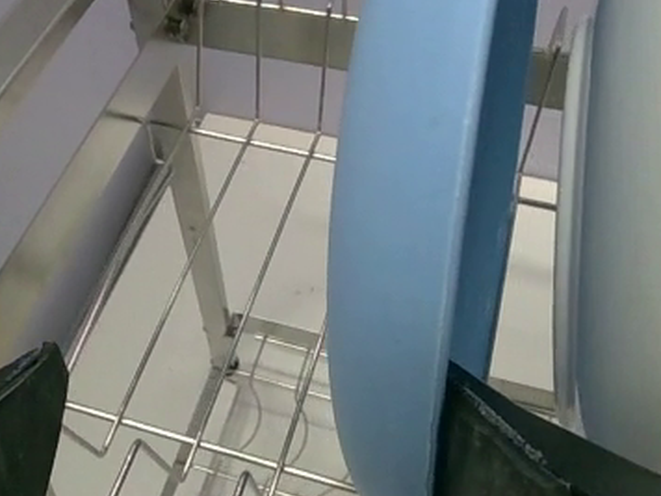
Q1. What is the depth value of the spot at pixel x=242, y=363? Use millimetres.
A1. 607

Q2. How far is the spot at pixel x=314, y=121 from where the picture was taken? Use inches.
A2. 31.3

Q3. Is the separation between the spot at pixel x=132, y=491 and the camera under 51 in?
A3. yes

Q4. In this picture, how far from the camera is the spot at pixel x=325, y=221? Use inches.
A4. 28.6

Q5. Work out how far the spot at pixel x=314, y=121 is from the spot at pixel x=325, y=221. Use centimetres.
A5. 13.1

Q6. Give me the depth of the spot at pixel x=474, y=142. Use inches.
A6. 4.3

